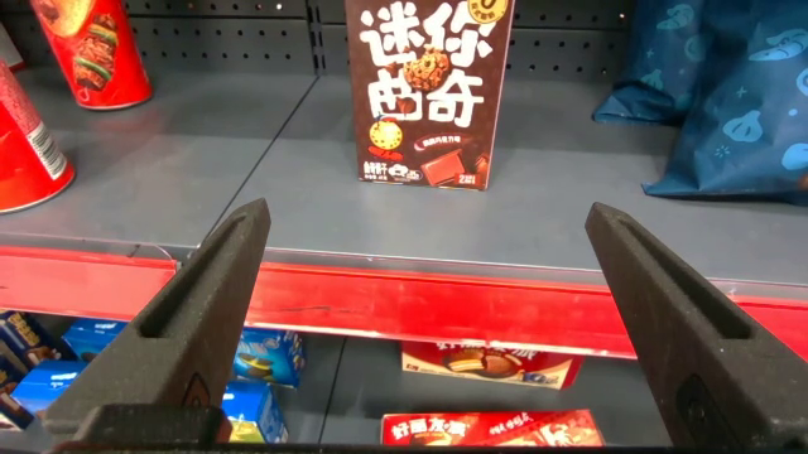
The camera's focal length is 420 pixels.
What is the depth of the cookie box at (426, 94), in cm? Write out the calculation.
Actual span ≈ 9.0 cm
Edges: (354, 94), (500, 94)
Span in the image = 500 − 354 = 146 px
Distance from the camera = focal length × actual span ÷ span in the image = 420 × 9.0 ÷ 146 = 25.9 cm
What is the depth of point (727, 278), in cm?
23.2
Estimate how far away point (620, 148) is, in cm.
35.0
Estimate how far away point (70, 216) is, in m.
0.275
